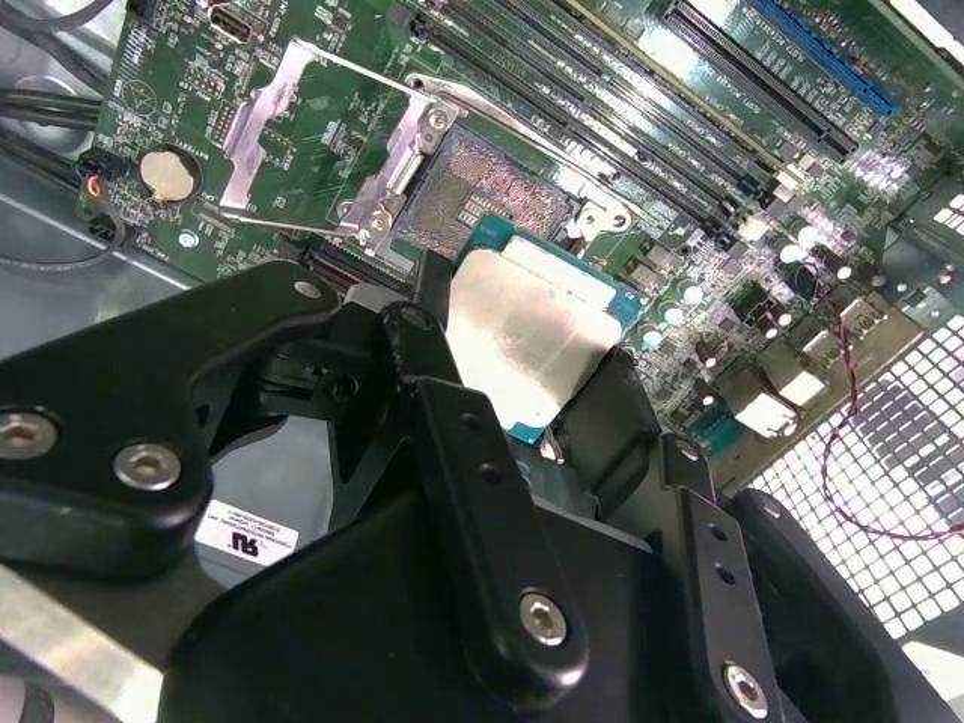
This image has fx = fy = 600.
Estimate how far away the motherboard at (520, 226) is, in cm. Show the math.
Actual size ≈ 32.2 cm
Edge pixels: (131, 226), (899, 226)
Apparent size = 899 - 131 = 768 px
Depth = focal length * actual size / apparent size = 600 * 32.2 / 768 = 25.2 cm
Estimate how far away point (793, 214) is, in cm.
24.4
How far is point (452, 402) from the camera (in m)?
0.087
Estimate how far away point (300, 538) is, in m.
0.200
